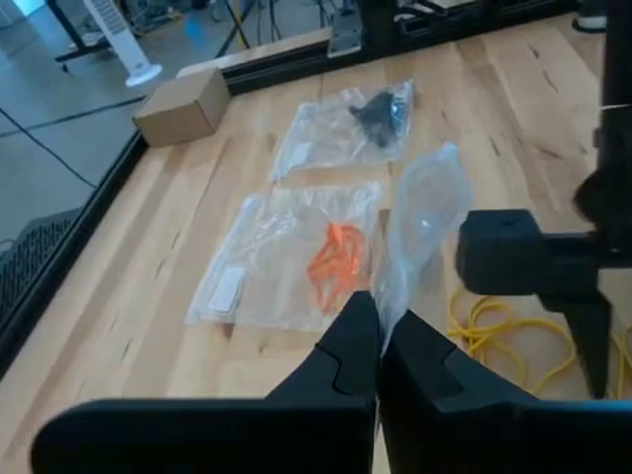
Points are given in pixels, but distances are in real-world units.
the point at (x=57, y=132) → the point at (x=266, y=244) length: 321.8 cm
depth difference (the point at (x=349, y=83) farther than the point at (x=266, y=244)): 17.9 cm
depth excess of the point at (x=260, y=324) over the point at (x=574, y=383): 10.5 cm
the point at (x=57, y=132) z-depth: 301.4 cm
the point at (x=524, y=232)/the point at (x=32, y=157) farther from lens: The point at (x=32, y=157)
